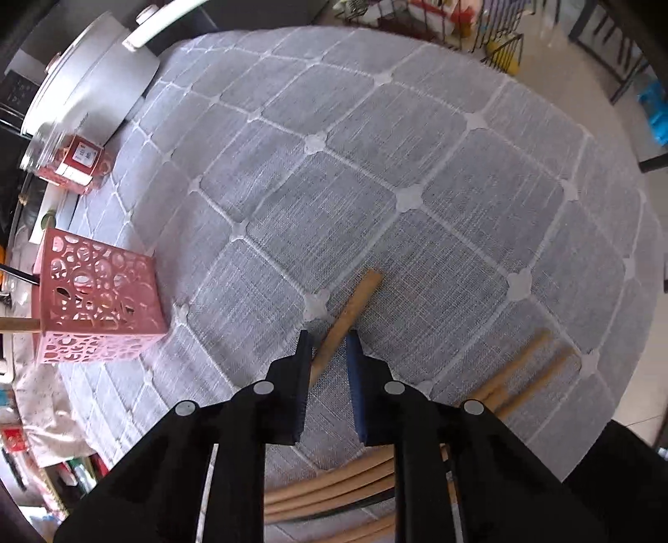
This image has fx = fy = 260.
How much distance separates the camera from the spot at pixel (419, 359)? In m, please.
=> I'd say 0.108 meters.
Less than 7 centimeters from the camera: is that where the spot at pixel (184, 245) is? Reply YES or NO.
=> NO
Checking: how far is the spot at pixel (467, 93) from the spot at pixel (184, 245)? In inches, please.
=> It comes to 8.6 inches.
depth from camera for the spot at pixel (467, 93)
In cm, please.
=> That's 11.6 centimeters.
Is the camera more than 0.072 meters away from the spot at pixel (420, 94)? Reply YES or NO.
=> YES
